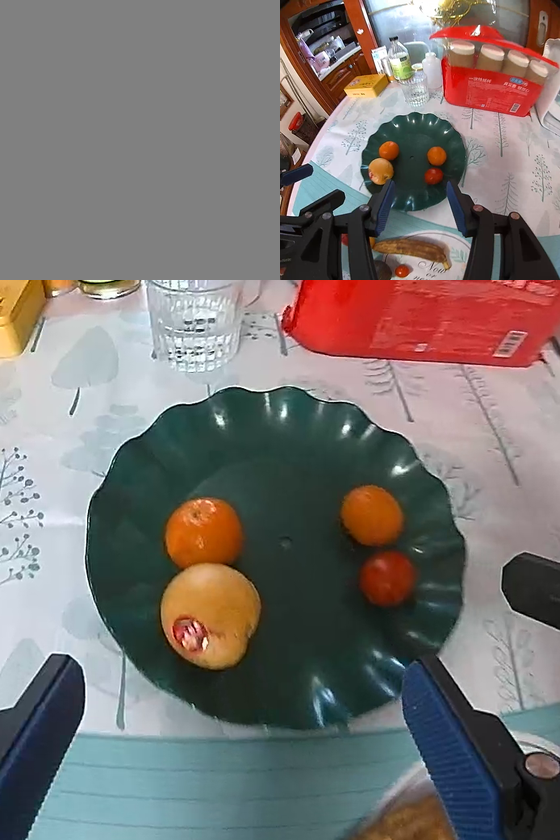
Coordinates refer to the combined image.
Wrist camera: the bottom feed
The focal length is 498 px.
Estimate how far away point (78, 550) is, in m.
0.316
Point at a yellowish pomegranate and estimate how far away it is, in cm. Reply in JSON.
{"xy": [211, 605], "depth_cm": 24.8}
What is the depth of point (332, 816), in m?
0.243
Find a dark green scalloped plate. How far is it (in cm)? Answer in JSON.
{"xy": [305, 438], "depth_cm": 35.9}
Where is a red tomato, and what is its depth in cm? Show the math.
Location: (388, 577)
Opposite edges: (384, 607), (389, 550)
Span in pixels = √((389 - 384)² + (607 - 550)²) = 57 px
Physical span ≈ 3.5 cm
Depth = focal length × physical span / span in pixels = 498 × 3.5 / 57 = 30.6 cm
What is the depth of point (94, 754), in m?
0.252
